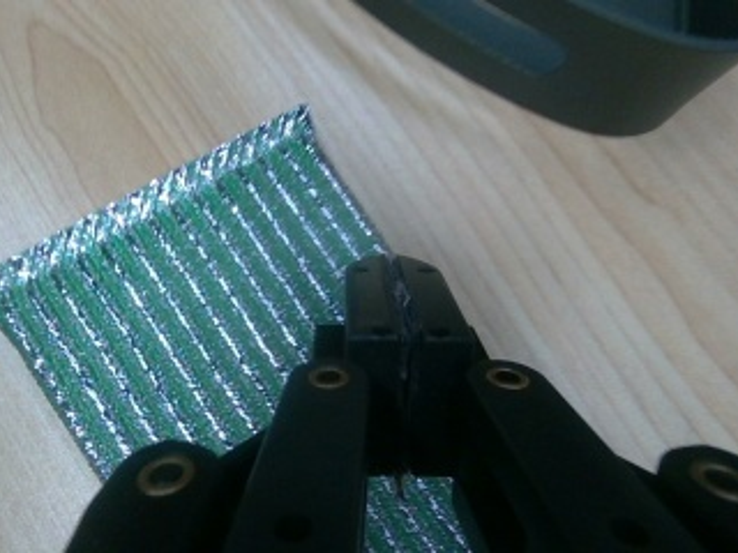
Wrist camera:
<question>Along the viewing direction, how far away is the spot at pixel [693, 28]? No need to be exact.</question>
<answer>About 17 cm.</answer>
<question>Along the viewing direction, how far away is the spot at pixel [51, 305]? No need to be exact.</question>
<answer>About 12 cm.</answer>
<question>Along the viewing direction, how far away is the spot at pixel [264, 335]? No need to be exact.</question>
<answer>About 11 cm.</answer>
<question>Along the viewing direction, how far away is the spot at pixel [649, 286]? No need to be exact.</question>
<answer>About 15 cm.</answer>
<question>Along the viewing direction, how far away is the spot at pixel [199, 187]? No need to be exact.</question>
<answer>About 13 cm.</answer>
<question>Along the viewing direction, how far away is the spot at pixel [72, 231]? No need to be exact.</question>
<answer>About 12 cm.</answer>
